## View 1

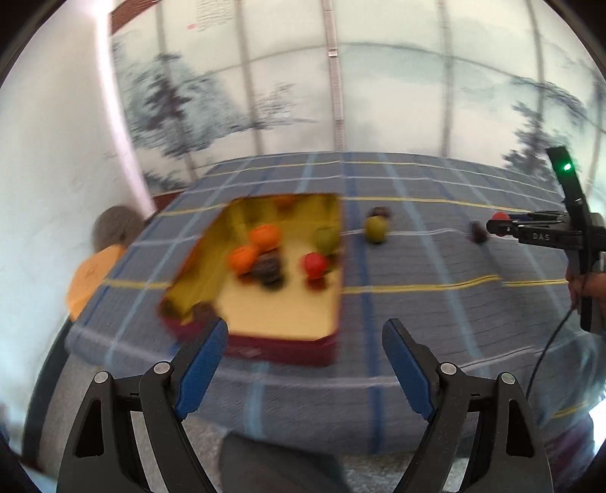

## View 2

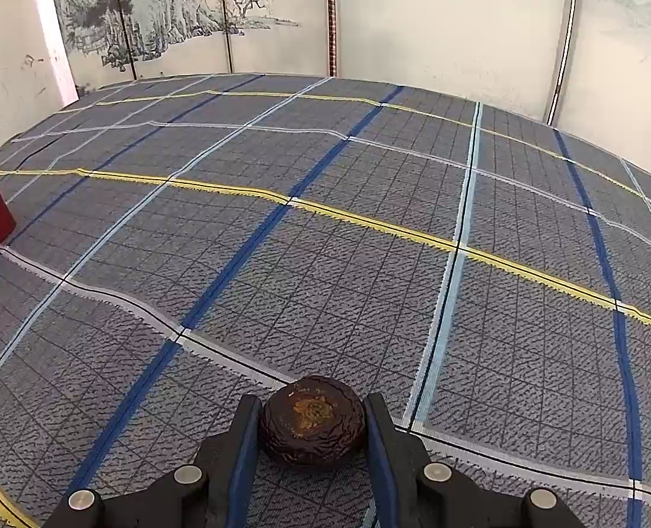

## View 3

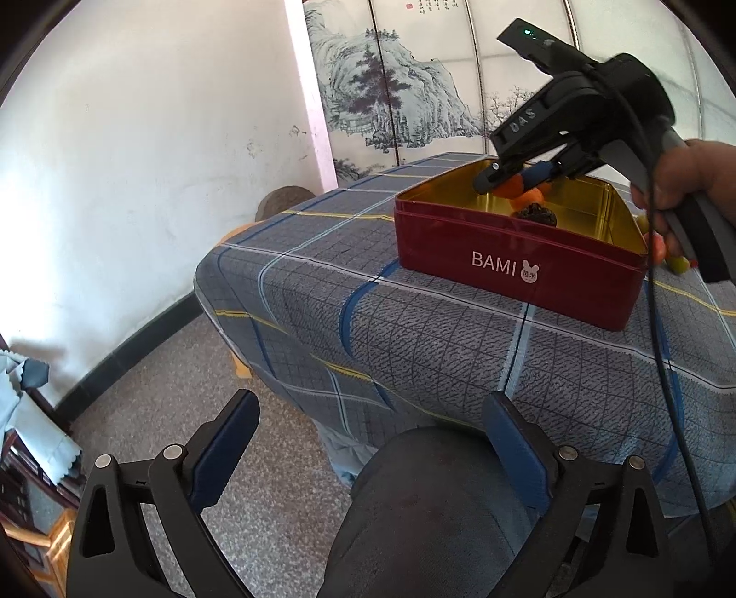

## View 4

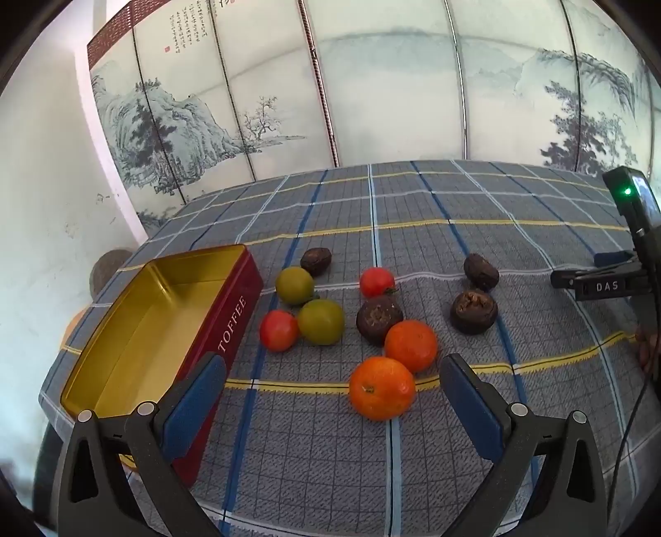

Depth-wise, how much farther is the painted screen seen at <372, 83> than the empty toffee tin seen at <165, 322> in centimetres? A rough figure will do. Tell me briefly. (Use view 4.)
40 centimetres, approximately.
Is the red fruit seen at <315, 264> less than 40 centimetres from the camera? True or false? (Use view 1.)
True.
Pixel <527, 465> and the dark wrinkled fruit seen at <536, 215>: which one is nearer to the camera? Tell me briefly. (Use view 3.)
Going with pixel <527, 465>.
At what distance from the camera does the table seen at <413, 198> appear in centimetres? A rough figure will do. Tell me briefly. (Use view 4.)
Maybe 38 centimetres.
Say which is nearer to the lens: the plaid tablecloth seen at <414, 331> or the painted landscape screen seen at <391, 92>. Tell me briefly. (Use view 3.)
The plaid tablecloth is closest.
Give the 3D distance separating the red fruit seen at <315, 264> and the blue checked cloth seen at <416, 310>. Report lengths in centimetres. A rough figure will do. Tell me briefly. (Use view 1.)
Best guess: 12 centimetres.
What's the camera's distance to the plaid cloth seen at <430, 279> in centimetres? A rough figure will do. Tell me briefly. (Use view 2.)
The plaid cloth seen at <430, 279> sits about 17 centimetres away.
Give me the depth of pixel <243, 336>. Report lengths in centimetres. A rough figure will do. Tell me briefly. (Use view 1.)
17 centimetres, roughly.
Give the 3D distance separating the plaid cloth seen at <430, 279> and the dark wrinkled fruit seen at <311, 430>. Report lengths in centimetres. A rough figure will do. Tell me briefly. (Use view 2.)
Best guess: 10 centimetres.
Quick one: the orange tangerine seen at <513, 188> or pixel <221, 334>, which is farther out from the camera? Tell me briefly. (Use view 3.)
My answer is pixel <221, 334>.
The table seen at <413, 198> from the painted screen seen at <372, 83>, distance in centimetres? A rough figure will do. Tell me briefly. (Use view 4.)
My estimate is 60 centimetres.
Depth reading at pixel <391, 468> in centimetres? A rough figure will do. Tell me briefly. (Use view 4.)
Its depth is about 12 centimetres.
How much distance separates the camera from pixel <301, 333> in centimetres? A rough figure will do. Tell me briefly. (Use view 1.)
Pixel <301, 333> sits about 22 centimetres away.
